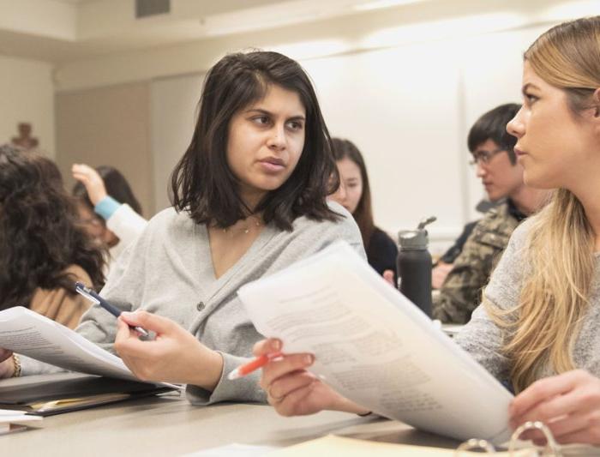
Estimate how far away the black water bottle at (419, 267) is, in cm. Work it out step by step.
Endpoints: (433, 216), (429, 317)
Actual span ≈ 24.8 cm
Span in pixels = √((433 − 429)² + (317 − 216)²) = 101 px
Focal length ≈ 900 px
Depth = focal length × actual span ÷ span in pixels = 900 × 24.8 ÷ 101 = 221.0 cm
